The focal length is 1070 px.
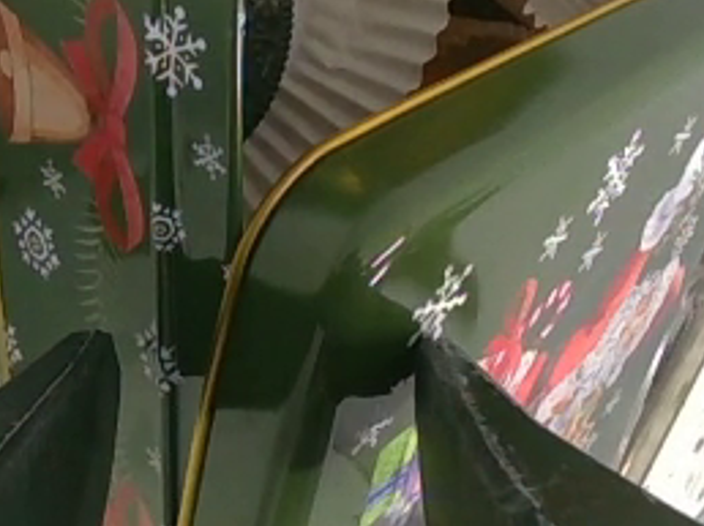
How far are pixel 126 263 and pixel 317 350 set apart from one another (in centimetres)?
3.2

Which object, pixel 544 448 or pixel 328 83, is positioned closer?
pixel 544 448

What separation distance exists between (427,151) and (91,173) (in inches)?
1.74

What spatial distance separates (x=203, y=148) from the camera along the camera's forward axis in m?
0.123

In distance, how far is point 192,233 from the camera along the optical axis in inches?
5.12

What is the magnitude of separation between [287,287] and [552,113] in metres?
0.053

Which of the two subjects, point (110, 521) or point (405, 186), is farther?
point (110, 521)

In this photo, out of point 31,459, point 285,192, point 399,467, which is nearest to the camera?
point 31,459

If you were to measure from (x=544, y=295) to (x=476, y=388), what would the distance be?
67 millimetres

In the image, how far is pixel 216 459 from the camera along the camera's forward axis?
0.465ft

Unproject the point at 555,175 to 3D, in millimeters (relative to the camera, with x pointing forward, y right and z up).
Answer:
(157, 30, 13)

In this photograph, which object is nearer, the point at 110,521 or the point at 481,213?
the point at 481,213

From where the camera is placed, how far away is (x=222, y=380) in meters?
0.136

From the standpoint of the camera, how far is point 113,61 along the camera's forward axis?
0.126 m

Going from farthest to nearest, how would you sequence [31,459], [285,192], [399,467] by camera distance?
[399,467] → [285,192] → [31,459]

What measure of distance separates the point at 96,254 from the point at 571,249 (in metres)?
0.081

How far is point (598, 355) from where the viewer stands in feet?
0.777

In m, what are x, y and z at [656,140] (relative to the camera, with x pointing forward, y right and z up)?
(0.188, 0.054, 0.022)

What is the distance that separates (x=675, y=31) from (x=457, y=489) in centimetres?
11.2

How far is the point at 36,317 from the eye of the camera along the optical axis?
168mm

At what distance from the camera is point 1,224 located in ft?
0.537

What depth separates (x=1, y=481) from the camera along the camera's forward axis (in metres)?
0.092

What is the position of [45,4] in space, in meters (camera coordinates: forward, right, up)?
(0.131, -0.039, 0.033)
